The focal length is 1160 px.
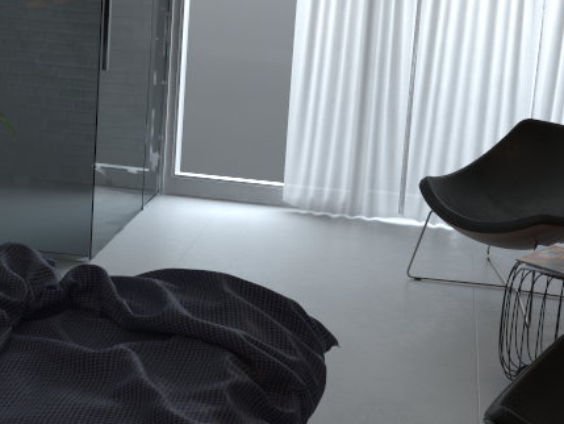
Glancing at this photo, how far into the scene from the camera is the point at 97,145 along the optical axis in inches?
195

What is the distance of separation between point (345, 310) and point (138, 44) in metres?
1.66

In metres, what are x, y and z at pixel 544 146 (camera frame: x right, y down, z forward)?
(1.19, -0.30, 5.24)

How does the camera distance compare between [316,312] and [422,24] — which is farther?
[422,24]

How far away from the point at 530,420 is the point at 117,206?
110 inches

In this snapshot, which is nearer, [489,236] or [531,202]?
[489,236]

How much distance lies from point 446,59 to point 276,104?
36.3 inches

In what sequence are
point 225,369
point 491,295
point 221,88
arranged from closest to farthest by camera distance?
point 225,369 < point 491,295 < point 221,88

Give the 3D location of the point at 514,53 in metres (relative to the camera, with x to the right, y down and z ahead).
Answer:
(1.15, -0.78, 5.65)

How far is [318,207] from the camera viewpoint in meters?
6.01

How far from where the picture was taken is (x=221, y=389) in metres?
2.56

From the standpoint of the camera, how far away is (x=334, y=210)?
5998 millimetres

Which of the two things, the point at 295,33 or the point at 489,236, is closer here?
the point at 489,236

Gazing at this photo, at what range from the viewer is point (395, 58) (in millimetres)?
5731

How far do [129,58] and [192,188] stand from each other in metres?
1.09

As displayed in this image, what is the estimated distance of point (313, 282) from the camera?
16.4 feet

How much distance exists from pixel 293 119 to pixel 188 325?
3286mm

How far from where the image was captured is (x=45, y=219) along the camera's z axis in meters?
5.05

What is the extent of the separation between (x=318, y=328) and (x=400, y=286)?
1.86 metres

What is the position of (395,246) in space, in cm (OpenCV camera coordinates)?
(54, 16, 558)

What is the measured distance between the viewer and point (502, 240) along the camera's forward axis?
15.4ft

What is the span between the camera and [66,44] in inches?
190

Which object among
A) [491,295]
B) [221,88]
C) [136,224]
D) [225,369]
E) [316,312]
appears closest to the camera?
[225,369]
